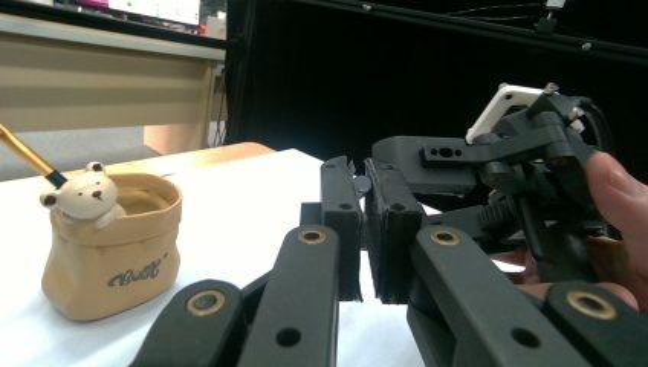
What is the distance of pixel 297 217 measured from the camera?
16.08 inches

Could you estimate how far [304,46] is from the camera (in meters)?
1.23

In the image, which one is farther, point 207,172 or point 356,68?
point 356,68

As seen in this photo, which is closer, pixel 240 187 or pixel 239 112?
pixel 240 187

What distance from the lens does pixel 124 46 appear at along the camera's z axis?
136.6 cm

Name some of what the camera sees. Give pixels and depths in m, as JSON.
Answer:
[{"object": "cup", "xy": [115, 245], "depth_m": 0.203}]

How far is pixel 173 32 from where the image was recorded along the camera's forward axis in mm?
1439

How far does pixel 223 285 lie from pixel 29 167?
2.19 m

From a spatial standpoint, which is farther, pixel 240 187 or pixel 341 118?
pixel 341 118

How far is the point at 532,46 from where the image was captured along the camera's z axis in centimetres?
80.3

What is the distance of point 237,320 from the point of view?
0.186 feet

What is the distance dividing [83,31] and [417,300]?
162.1 centimetres

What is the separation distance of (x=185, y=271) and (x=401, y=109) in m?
0.85

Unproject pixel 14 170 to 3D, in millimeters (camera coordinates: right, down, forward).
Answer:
(-1525, -64, 1623)

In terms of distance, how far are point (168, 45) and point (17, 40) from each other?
1.707 feet

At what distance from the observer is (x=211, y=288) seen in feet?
0.20

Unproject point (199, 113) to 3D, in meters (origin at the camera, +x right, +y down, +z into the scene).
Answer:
(-0.698, -0.390, 1.857)

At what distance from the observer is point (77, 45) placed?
4.168 ft
